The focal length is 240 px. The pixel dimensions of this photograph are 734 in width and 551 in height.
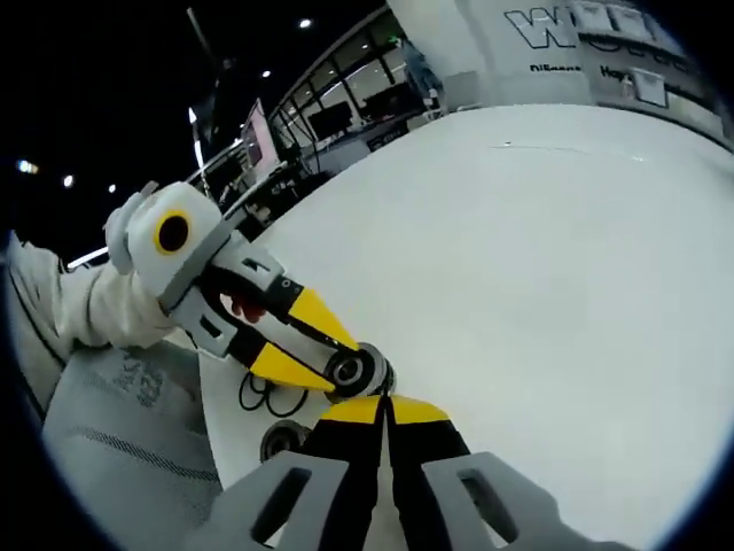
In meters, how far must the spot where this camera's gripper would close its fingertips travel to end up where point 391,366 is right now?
0.021

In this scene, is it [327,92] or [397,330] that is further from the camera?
[327,92]

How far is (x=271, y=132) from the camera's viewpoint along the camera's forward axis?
59.1cm

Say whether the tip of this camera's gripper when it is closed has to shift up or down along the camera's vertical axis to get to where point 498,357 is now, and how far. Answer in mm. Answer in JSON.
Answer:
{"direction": "up", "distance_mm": 21}

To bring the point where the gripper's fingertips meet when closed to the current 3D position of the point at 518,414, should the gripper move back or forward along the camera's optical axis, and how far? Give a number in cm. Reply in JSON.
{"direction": "back", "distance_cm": 3.7}

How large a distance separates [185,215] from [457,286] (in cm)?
19.1

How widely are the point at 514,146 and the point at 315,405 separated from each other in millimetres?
448

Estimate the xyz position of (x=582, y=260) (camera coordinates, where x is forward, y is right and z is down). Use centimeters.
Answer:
(12.7, 14.3, -1.5)

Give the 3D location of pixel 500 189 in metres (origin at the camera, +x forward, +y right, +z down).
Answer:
(0.235, 0.136, -0.103)

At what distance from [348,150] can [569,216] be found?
2.249 meters

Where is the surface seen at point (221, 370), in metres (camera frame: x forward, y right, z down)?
(0.224, -0.183, 0.102)

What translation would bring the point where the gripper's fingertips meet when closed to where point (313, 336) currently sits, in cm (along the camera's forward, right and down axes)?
(1.7, -4.4, -2.8)

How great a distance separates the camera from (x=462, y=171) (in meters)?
0.313

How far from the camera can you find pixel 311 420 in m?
0.137

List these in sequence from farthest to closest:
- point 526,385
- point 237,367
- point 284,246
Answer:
1. point 284,246
2. point 237,367
3. point 526,385

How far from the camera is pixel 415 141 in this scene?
60.0cm

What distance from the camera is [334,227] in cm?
35.3

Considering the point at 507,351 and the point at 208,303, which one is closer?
the point at 507,351

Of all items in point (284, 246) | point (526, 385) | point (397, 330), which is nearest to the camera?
point (526, 385)

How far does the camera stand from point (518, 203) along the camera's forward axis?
203mm

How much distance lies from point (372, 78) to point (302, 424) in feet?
13.991

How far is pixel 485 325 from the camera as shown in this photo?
134 millimetres

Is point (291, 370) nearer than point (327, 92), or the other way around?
point (291, 370)

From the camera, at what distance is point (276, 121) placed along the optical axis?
4.242 m

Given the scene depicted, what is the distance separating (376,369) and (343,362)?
0.073 feet

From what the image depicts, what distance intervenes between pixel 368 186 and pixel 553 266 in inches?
14.68

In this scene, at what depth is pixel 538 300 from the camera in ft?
0.416
